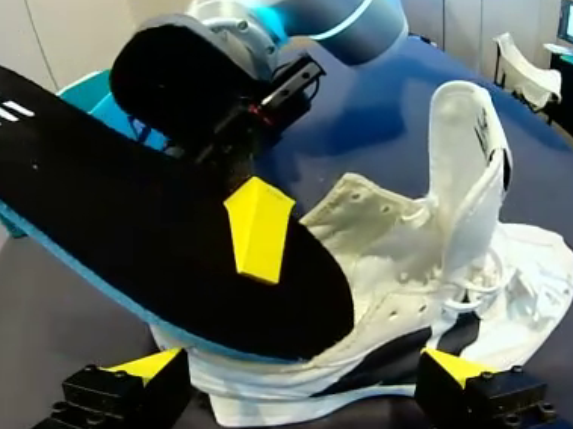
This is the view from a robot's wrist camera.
Operator: Quick one: depth of pixel (x=207, y=159)? Answer in m. Format: JSON
Robot: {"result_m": 0.178}
Operator: Estimate how far from the lens pixel (x=117, y=308) is. Answer in m. Format: JSON
Robot: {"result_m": 0.272}
Operator: What's the depth of pixel (x=170, y=11) in this frame? Answer in m. Format: JSON
Robot: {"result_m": 1.958}
Operator: How far away does pixel (x=83, y=53) sit from the point where this was shot? Answer in m. Format: JSON
Robot: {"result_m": 1.853}
Operator: i need the depth for pixel (x=566, y=218)
Answer in m. Format: JSON
Robot: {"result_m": 0.247}
Operator: Please report the distance between the lens and pixel (x=434, y=67). Answer in m. Format: JSON
Robot: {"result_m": 0.604}
Operator: Can you tell how far pixel (x=390, y=148) is from the camera? Answer in m. Format: JSON
Robot: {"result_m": 0.384}
